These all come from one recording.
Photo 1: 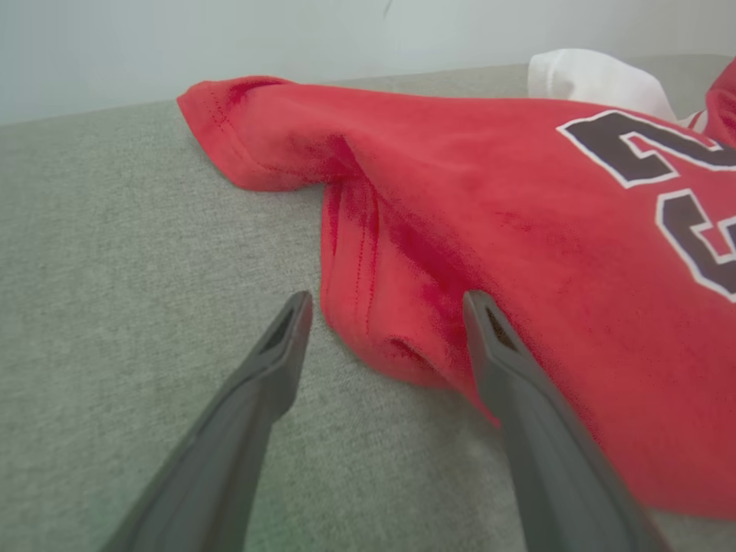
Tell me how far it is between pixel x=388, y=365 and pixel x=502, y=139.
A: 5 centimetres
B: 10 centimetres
B
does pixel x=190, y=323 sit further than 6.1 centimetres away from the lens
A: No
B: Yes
B
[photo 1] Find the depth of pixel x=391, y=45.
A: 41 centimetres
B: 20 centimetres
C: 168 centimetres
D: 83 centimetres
A
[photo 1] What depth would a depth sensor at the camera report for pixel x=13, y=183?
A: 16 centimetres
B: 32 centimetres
A
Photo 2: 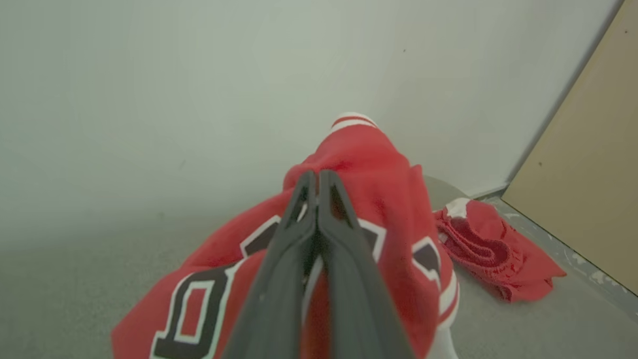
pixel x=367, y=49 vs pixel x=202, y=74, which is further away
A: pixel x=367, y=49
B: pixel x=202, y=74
A
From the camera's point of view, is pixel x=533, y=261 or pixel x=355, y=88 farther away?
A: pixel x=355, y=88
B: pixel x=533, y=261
A
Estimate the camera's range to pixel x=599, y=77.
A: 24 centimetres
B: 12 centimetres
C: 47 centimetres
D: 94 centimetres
D
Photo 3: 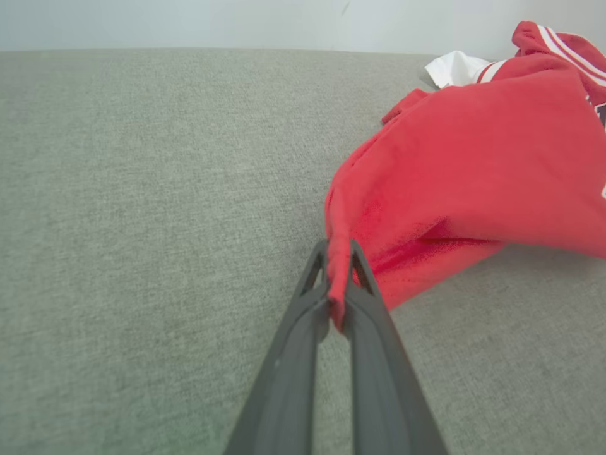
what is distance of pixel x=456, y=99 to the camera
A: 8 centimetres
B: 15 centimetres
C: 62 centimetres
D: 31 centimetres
B
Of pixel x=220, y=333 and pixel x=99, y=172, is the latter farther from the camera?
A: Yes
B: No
A
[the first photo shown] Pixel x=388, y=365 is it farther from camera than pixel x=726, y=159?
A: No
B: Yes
A
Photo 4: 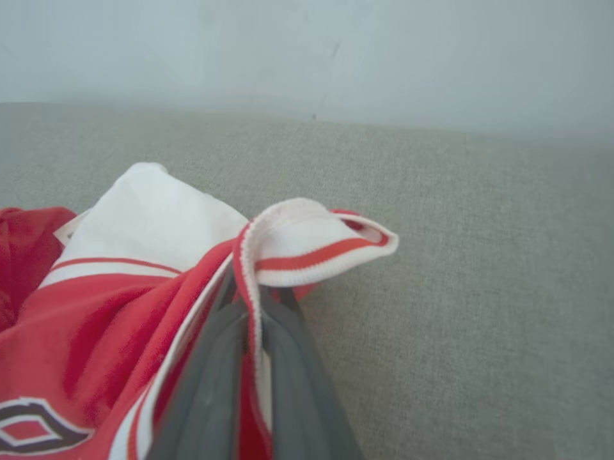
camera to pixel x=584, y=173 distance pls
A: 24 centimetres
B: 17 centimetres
A
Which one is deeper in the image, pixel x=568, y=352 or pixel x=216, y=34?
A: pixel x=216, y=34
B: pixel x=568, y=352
A
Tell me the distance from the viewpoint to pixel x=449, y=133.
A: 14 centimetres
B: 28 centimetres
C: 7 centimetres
B
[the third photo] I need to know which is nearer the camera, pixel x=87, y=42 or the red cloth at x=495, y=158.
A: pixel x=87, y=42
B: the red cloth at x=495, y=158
B
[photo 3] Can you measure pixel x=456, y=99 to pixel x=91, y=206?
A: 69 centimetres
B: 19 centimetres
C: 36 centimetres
B
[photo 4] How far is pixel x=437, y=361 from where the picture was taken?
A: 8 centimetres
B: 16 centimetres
B
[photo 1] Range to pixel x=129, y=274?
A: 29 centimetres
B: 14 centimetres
B
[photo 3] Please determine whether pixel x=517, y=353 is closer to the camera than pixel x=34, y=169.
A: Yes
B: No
A
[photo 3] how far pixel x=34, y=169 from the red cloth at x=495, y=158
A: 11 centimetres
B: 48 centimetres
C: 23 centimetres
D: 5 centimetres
C
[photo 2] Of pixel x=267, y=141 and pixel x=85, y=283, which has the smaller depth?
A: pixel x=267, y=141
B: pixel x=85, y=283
B
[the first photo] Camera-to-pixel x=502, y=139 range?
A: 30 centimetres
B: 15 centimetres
B
